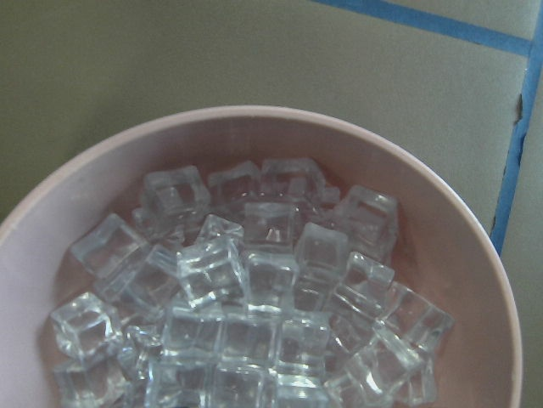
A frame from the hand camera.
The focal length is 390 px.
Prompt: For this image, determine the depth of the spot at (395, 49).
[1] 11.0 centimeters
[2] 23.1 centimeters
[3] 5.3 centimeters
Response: 2

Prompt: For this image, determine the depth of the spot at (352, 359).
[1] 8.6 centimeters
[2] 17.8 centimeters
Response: 2

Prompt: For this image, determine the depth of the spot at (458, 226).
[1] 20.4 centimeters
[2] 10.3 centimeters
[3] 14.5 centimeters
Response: 3

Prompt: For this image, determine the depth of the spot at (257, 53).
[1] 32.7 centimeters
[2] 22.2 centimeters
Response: 2

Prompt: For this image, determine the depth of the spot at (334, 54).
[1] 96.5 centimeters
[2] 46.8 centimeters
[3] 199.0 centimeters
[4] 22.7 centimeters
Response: 4

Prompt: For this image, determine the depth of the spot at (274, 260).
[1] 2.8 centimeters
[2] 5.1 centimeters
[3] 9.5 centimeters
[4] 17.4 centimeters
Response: 4

